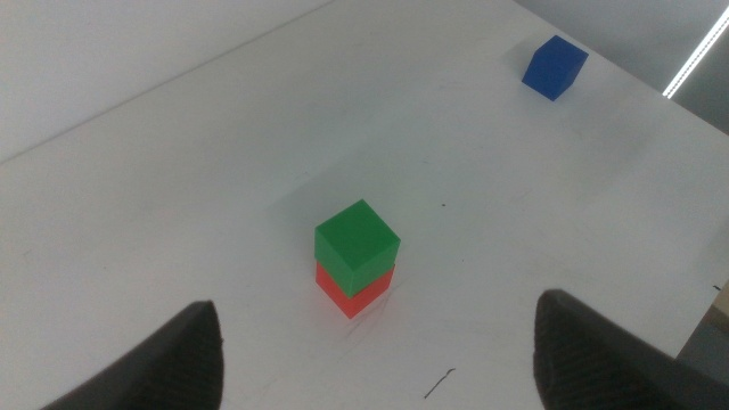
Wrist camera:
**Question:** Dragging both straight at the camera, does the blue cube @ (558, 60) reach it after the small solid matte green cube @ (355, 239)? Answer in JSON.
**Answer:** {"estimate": "yes"}

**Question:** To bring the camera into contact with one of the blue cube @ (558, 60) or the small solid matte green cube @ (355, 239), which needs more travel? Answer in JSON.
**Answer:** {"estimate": "the blue cube"}

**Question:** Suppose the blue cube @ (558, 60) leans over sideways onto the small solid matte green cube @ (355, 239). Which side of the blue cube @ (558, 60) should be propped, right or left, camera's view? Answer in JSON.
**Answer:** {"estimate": "left"}

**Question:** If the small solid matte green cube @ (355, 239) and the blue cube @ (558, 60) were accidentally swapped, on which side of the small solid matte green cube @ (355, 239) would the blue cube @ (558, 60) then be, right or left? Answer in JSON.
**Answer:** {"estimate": "left"}

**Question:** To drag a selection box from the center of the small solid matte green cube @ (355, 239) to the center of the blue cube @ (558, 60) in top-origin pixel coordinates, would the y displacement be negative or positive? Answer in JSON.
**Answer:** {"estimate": "negative"}

